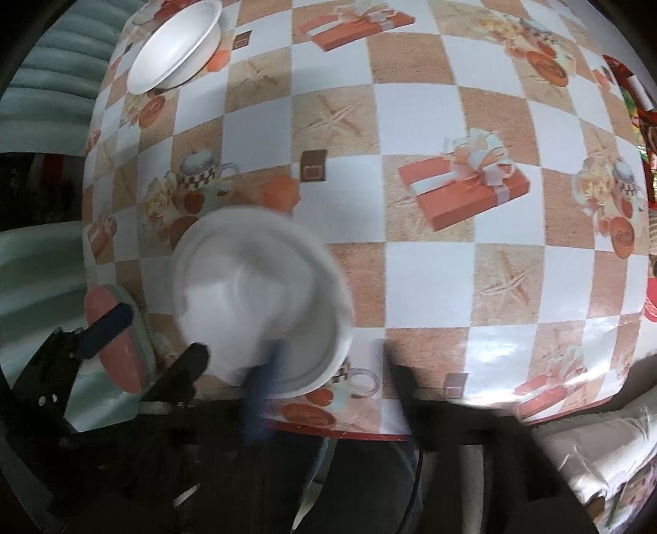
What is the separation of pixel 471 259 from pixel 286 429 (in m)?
0.22

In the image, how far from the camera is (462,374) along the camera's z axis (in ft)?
0.56

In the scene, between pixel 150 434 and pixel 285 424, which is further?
pixel 285 424

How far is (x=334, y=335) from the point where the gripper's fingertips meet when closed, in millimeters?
12

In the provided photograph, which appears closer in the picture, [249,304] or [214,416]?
[214,416]

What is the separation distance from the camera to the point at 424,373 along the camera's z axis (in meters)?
0.18

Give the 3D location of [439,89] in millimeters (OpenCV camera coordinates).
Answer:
(86, -147, 140)

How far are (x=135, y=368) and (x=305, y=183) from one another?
0.26 meters

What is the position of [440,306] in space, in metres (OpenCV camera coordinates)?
(0.080, 0.019, 0.168)

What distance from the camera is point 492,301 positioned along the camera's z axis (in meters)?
0.16

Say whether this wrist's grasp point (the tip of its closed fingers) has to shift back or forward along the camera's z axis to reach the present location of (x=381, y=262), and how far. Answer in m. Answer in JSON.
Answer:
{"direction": "forward", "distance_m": 0.044}

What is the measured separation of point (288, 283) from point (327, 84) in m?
0.16

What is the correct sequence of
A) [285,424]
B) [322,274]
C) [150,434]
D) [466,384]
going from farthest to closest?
[285,424] > [466,384] > [322,274] > [150,434]

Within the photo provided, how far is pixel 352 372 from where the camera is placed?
7.48 inches

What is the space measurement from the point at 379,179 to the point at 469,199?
0.07m

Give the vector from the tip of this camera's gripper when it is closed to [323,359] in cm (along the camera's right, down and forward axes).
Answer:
(-0.5, 1.4, 2.4)

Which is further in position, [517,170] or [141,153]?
[141,153]

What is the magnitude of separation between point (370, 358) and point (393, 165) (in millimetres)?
144

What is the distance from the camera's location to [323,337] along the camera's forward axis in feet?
0.55

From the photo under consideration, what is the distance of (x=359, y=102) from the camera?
6.15 inches

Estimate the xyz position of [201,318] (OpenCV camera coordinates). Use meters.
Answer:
(-0.097, 0.029, 0.173)

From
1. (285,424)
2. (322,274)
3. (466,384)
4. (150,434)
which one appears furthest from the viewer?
(285,424)

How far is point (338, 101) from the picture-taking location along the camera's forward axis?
0.16m

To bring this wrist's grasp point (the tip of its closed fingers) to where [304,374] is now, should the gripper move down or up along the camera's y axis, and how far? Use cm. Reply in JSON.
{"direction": "down", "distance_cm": 2.7}

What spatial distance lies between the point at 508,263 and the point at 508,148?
0.09 metres

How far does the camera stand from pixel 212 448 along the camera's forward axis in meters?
0.06

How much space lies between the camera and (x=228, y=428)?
69 mm
